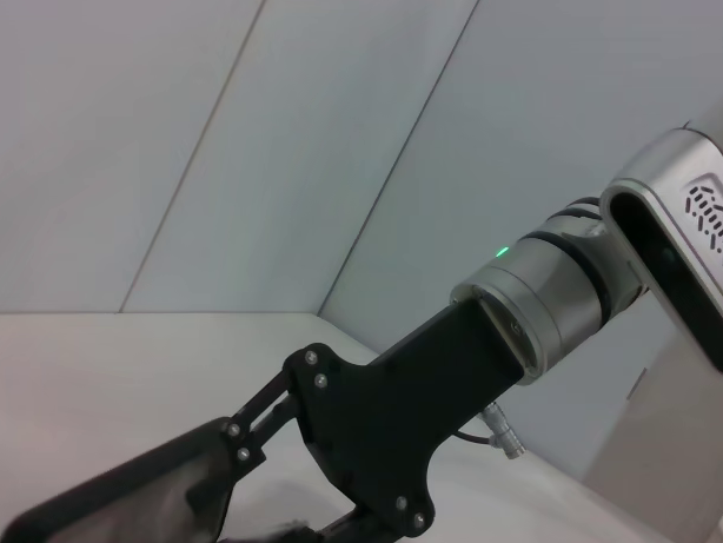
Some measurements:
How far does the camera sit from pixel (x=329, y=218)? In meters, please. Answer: 0.868
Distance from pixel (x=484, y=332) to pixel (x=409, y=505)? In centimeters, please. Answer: 8.0
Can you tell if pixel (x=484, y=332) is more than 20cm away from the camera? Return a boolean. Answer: true
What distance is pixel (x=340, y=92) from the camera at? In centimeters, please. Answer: 75.0
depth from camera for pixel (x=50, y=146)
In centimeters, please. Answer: 47.7
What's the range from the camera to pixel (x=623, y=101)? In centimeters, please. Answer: 85.4
